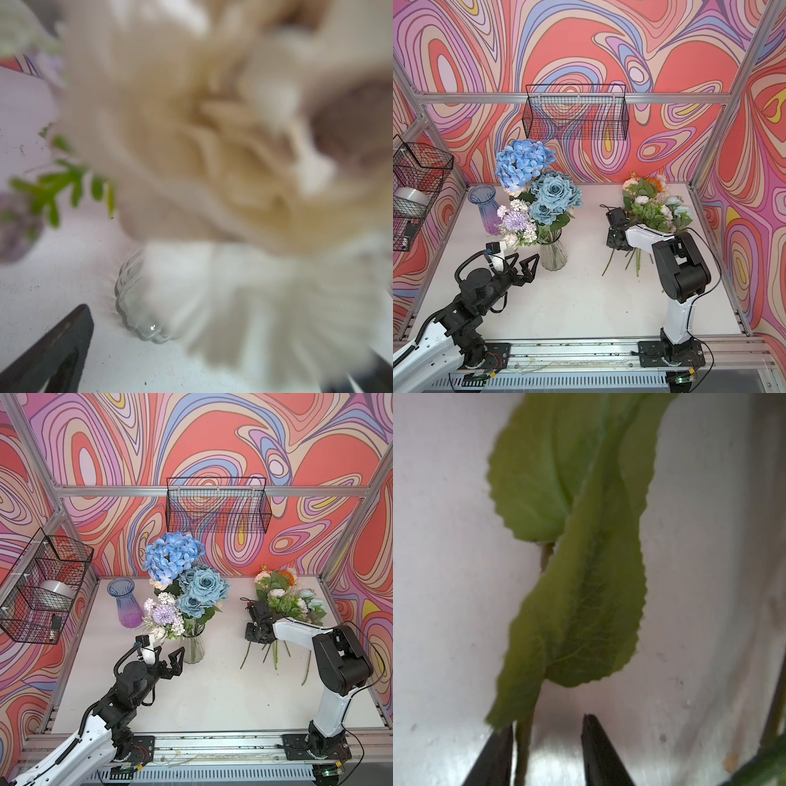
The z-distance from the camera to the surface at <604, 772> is 2.7 inches.
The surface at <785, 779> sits 3.5 inches from the camera.
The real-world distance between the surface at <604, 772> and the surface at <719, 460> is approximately 4.1 inches.
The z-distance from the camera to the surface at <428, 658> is 3.9 inches.
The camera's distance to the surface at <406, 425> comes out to 3.7 inches.
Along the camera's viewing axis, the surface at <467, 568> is 3.9 inches out.
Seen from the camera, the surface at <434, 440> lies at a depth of 3.7 inches.
